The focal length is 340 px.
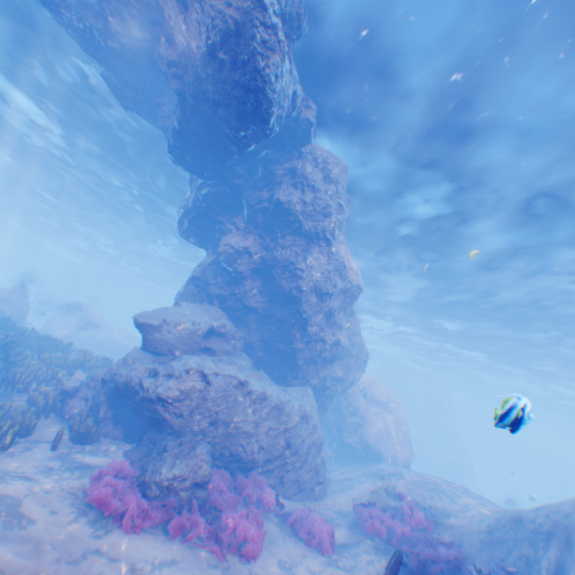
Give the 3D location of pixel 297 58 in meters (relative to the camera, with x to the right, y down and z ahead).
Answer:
(0.31, -7.21, 10.34)

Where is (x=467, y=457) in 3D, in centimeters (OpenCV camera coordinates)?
(2158, 2024, 4232)

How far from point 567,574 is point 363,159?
1336 cm

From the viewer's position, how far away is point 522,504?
5167 centimetres

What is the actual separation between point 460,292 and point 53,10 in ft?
77.9

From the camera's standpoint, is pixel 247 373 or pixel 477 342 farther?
pixel 477 342

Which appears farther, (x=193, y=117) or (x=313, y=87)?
(x=313, y=87)

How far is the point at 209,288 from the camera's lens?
14169 millimetres

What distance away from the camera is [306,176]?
1262cm

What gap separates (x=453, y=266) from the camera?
19545mm

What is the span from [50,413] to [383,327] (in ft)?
98.5

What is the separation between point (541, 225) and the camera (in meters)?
14.1

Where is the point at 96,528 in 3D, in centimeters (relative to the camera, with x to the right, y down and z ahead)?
(-368, 461, 673)

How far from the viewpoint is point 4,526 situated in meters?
5.64

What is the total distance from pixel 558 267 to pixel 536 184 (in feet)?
21.4

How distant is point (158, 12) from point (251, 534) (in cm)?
1312

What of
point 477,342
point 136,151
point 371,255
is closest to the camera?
point 136,151

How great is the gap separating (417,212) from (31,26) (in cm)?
1742

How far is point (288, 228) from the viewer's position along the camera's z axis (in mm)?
12955

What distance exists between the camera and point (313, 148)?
1273 cm

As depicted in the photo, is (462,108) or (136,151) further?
(136,151)

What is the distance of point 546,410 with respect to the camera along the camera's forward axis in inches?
1911

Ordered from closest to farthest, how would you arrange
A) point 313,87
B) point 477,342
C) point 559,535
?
1. point 559,535
2. point 313,87
3. point 477,342
